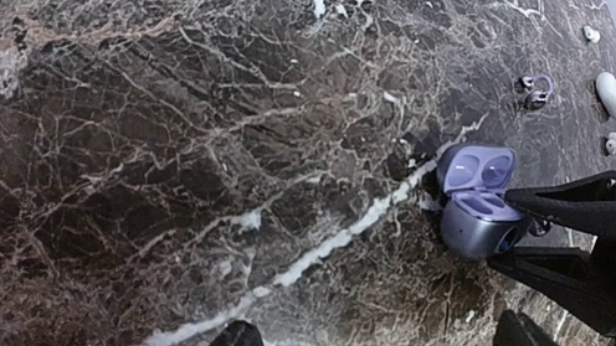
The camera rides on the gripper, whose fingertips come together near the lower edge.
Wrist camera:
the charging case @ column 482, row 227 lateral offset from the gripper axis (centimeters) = right by 4.8
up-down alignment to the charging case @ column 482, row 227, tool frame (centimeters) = down by 3.5
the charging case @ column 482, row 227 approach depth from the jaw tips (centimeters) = 8.6
